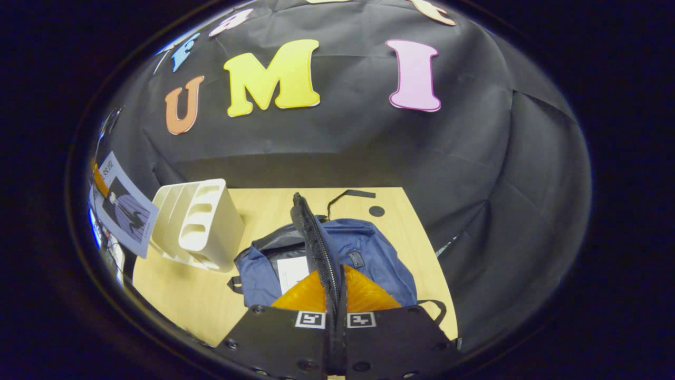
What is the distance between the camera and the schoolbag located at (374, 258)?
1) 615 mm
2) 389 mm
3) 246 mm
2) 389 mm
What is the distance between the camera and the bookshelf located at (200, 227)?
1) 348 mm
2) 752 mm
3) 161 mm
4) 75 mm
1) 348 mm
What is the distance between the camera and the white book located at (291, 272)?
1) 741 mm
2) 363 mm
2) 363 mm
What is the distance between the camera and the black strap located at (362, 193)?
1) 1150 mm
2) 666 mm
2) 666 mm
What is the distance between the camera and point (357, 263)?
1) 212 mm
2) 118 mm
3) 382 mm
3) 382 mm
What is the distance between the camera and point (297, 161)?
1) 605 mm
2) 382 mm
1) 605 mm
